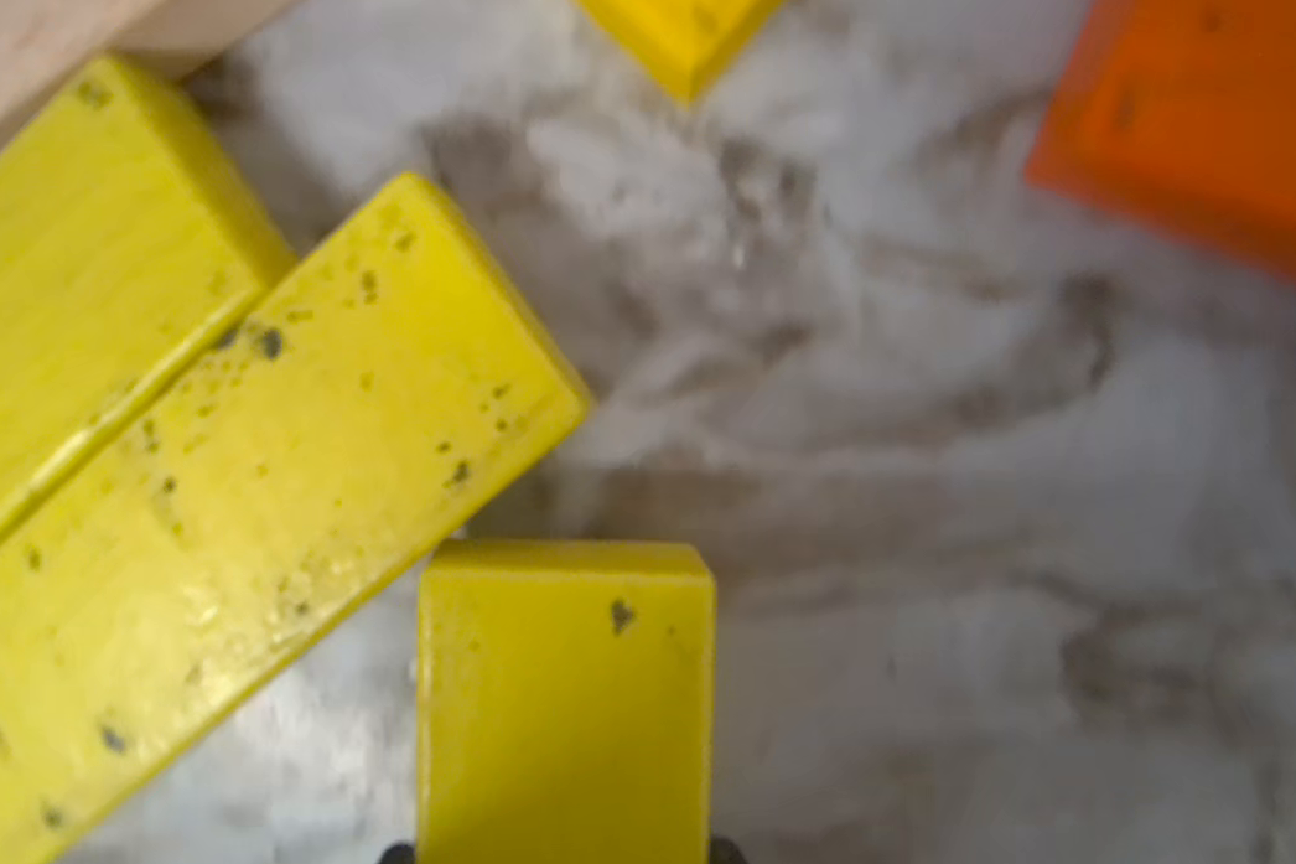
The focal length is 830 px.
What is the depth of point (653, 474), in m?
0.095
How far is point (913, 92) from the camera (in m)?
0.088
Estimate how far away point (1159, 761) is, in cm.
8.9
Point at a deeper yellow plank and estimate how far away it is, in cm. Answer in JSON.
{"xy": [104, 251], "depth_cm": 8.6}
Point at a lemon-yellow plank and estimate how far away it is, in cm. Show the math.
Location: (568, 632)
Edge pixels: (418, 851), (706, 855)
Apparent size = √((706 − 418)² + (855 − 851)²) = 288 px
Real size ≈ 2.7 cm
Distance = focal length × real size / apparent size = 830 × 2.7 / 288 = 7.8 cm
